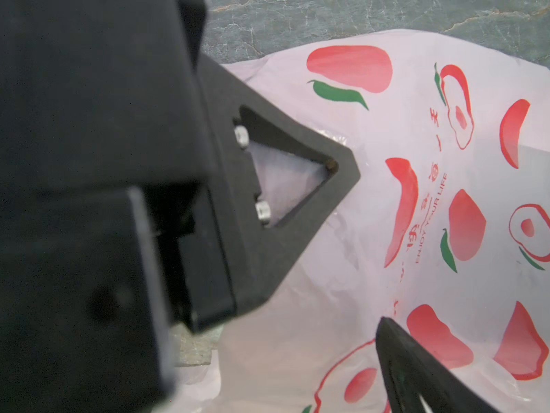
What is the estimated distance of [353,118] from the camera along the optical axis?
123mm

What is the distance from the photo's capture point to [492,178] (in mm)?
187

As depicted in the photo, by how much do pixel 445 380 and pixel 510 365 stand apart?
0.623 ft

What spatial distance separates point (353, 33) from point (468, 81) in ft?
0.576

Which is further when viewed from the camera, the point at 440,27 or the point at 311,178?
the point at 440,27

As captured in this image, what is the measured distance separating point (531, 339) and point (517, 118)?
0.159 meters

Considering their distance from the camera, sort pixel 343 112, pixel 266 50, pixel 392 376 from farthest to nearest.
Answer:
pixel 266 50 > pixel 343 112 > pixel 392 376

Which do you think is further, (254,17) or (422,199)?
(254,17)

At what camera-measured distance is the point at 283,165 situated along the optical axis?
0.093 meters

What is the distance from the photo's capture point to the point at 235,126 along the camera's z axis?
6.7 centimetres

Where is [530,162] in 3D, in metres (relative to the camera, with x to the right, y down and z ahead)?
(0.200, -0.032, 0.188)

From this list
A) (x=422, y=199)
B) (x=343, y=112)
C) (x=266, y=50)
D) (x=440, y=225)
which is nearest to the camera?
(x=343, y=112)

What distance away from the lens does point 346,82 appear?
12.6cm

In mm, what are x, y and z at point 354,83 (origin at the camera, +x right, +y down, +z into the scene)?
(43, -62, 126)

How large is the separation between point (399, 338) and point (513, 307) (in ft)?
0.594

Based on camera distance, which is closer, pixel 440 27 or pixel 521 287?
pixel 521 287

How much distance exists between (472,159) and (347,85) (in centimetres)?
13.0

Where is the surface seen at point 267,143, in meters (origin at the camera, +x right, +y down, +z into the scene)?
(-0.003, -0.022, 0.087)

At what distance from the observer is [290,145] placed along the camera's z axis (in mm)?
89

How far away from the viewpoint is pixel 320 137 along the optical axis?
0.316 feet

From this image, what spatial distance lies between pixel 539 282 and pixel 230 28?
402 millimetres

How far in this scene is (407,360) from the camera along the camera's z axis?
0.243ft

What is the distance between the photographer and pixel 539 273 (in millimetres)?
186
